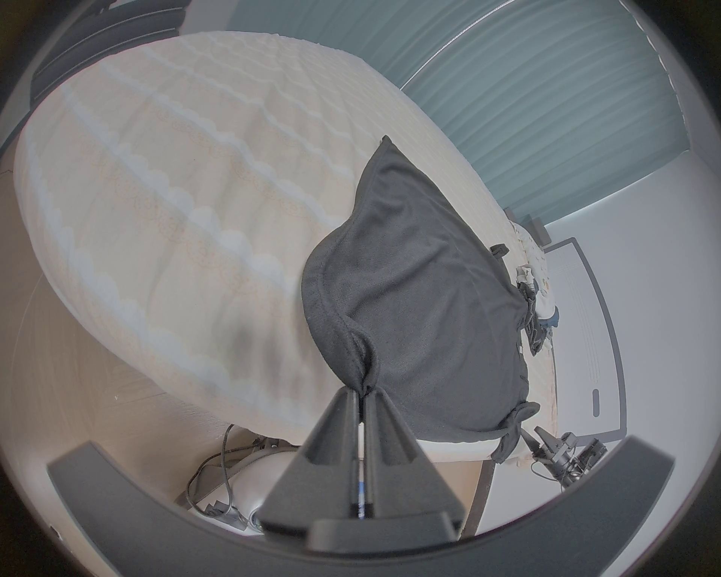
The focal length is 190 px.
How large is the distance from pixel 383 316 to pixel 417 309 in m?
0.050

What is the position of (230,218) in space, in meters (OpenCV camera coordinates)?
(-0.092, -0.050, 0.119)

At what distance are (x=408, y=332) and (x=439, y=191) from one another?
31.3cm

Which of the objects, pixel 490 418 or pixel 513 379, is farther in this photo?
pixel 513 379

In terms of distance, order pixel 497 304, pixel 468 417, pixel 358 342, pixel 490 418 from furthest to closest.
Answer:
pixel 497 304, pixel 490 418, pixel 468 417, pixel 358 342

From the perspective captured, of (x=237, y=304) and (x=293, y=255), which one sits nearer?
(x=237, y=304)

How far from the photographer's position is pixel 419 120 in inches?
25.36

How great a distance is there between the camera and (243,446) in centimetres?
34.4

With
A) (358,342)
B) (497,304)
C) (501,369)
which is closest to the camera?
(358,342)

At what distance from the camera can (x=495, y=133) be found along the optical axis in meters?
1.009

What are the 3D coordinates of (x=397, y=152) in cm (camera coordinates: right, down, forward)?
(6.8, -24.5, 30.5)

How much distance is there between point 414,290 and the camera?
0.205 meters

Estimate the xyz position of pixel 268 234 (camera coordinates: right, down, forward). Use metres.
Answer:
(-0.068, -0.041, 0.136)

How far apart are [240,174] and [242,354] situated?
5.56 inches

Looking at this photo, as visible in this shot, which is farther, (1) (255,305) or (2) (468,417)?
(2) (468,417)

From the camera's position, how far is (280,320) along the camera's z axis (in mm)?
123

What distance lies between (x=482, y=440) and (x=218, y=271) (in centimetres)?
38.1

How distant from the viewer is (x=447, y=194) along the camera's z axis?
42.5cm

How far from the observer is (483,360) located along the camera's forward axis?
0.259 metres

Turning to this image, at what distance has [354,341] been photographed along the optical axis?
0.102 meters

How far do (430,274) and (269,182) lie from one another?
0.672 ft

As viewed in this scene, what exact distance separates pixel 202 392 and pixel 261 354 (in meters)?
0.045

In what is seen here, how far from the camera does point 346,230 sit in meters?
0.172
